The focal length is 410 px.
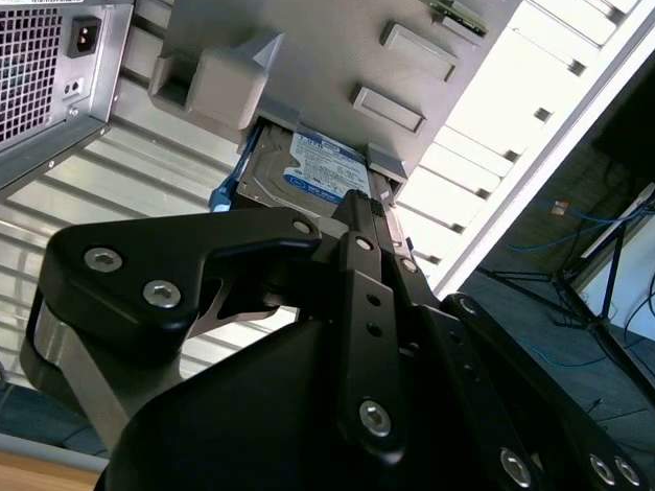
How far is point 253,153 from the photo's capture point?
0.241 meters

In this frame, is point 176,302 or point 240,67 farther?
point 240,67

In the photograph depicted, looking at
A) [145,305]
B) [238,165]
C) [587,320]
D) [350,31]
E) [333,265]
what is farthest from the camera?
[587,320]

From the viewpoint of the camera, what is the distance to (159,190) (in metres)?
0.365

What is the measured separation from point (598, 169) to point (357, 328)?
1427mm

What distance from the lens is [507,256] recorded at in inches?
54.84

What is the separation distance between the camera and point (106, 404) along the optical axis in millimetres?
69

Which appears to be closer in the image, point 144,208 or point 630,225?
point 144,208

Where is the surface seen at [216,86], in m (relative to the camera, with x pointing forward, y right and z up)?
(0.182, -0.049, 0.071)

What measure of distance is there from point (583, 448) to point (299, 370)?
5.9cm

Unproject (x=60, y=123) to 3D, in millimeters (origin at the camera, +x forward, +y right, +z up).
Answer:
(284, -185, 84)

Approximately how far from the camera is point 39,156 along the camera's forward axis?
25.2 cm

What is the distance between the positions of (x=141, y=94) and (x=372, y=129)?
0.602 feet

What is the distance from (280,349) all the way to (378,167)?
0.248 m

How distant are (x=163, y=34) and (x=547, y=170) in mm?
330

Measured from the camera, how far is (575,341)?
1.595m

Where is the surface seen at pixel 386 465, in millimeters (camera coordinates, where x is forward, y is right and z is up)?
(59, 8, -32)

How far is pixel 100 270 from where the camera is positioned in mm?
73

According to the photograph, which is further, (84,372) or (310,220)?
(310,220)

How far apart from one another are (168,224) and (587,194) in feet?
4.796

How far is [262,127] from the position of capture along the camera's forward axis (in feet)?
0.939

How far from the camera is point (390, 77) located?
12.09 inches

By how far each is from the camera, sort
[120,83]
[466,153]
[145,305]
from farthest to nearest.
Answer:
[466,153]
[120,83]
[145,305]
